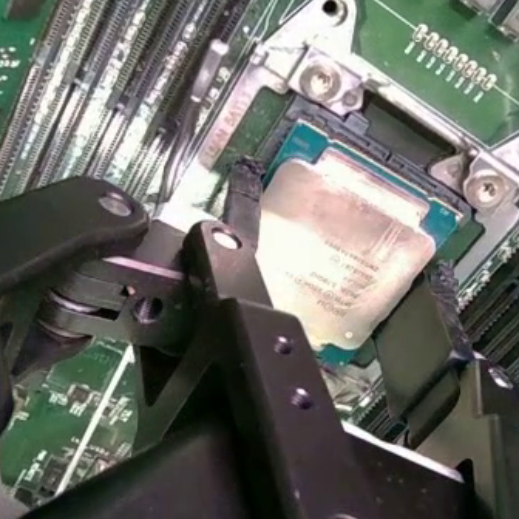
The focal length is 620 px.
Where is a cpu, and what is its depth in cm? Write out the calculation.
Location: (340, 275)
Edges: (264, 185), (404, 294)
Size in pixels = √((404 − 264)² + (294 − 185)²) = 177 px
True size ≈ 4.3 cm
Distance = focal length × true size ÷ size in pixels = 620 × 4.3 ÷ 177 = 15.1 cm
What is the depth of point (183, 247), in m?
0.114
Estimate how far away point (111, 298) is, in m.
0.104
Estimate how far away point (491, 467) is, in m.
0.090
